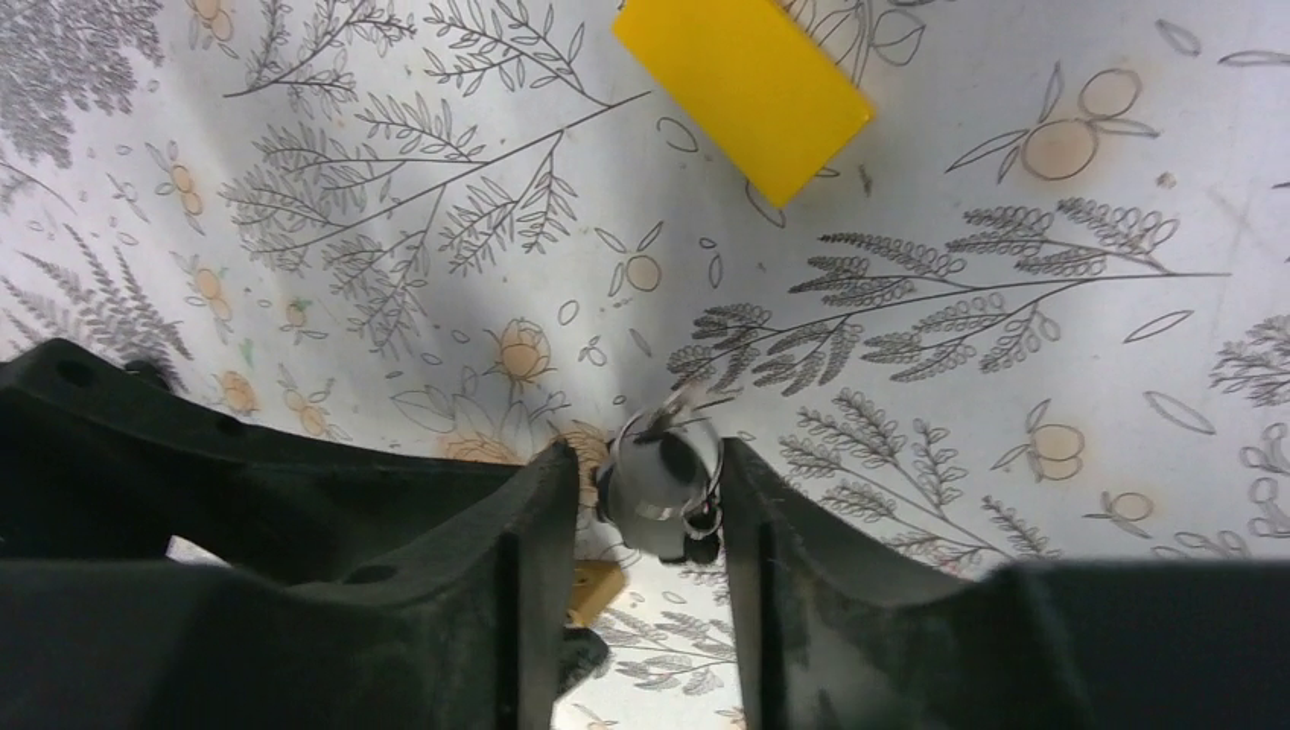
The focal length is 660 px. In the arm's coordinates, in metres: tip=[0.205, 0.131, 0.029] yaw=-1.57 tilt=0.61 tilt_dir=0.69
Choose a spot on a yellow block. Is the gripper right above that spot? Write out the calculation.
Yellow block: pixel (741, 67)
Spot straight below the gripper: (671, 426)
Gap right in the picture: about 0.014 m
Gap up in the picture: about 0.080 m
Picture right, in the arm's axes = (cos(yaw), sin(yaw)) = (cos(-1.57), sin(-1.57)) = (0.001, -1.000)
Picture up, in the arm's axes = (-sin(yaw), cos(yaw)) = (1.000, 0.001)
Move = gap right * picture right + gap up * picture up = 0.014 * (0.001, -1.000) + 0.080 * (1.000, 0.001) = (0.080, -0.014) m
New position = tip + move = (0.205, 0.131) + (0.080, -0.014) = (0.285, 0.117) m
Distance to move = sqrt(0.080^2 + (-0.014)^2) = 0.081 m
Lined up (within 0.02 m)? 0.081 >= 0.02, so no
